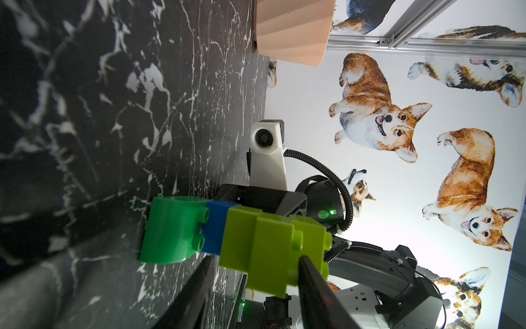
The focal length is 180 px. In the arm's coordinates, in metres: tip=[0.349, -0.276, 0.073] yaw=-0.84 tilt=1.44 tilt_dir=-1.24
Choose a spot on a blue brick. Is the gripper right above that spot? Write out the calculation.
Blue brick: at (217, 227)
Going straight down, the gripper lands at: (257, 265)
Gap right in the picture ≈ 0.018 m (measured in the arm's xy plane; from this camera angle, the point appears left of the landing spot)
Gap up in the picture ≈ -0.007 m (measured in the arm's xy plane; from this camera angle, the point appears above the landing spot)
Picture right, in the arm's axes = (cos(yaw), sin(yaw)) = (cos(-0.84), sin(-0.84)) = (0.667, -0.745)
Picture up, in the arm's axes = (-sin(yaw), cos(yaw)) = (0.745, 0.667)
Move = gap right × picture right + gap up × picture up = 0.018 × (0.667, -0.745) + (-0.007) × (0.745, 0.667) = (0.007, -0.018) m
Target = tip + move = (0.349, -0.276) + (0.007, -0.018) = (0.356, -0.294) m
Length of the move = √(0.007² + (-0.018)²) = 0.019 m
Lined up (within 0.02 m)? 0.019 < 0.02, so yes
